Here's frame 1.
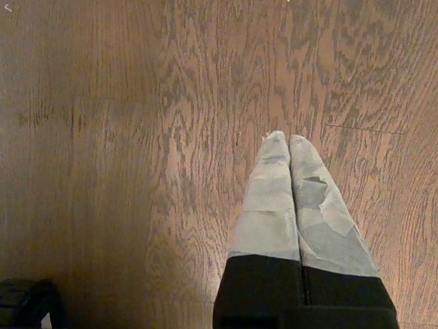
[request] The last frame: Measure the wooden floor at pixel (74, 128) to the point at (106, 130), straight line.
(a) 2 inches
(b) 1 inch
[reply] a
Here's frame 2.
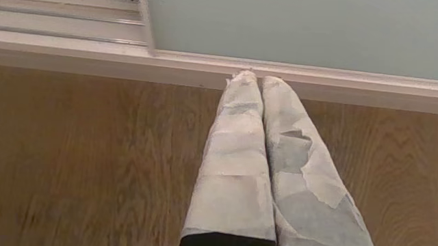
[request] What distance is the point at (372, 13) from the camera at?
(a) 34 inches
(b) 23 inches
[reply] b
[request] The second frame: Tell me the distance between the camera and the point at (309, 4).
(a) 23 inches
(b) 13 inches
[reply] a
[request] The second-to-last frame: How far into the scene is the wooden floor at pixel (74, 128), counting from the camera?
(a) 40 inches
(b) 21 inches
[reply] b
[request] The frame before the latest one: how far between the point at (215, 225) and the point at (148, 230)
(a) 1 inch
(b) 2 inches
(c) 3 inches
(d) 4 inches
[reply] d
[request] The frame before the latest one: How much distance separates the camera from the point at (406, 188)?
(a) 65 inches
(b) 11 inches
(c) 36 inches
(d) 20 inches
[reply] d
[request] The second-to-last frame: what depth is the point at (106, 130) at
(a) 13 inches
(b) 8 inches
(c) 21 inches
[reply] c
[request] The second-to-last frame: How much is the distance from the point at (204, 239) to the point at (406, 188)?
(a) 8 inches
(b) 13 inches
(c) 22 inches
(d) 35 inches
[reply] b
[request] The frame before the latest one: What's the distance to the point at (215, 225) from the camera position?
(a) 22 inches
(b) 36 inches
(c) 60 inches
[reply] a
